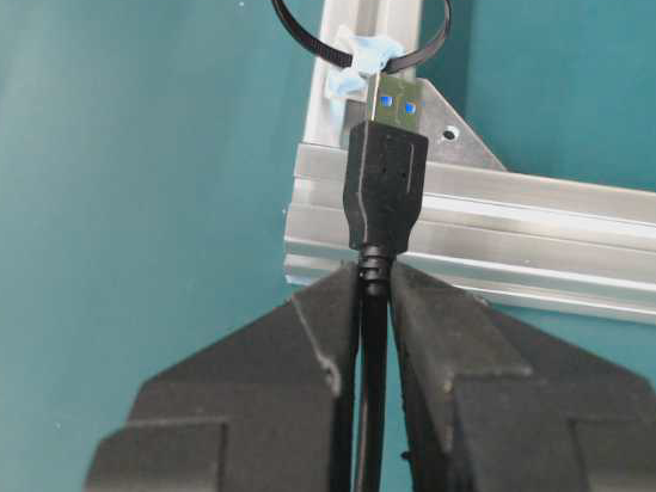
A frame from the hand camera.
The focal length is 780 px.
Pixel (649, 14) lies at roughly 0.278 meters from the camera.
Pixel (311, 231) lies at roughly 0.208 meters from the camera.
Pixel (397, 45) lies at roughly 0.227 meters from the camera.
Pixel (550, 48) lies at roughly 0.270 meters from the camera.
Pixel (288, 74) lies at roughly 0.261 meters from the camera.
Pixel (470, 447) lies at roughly 0.080 meters from the camera.
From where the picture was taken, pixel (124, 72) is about 0.258 meters away.
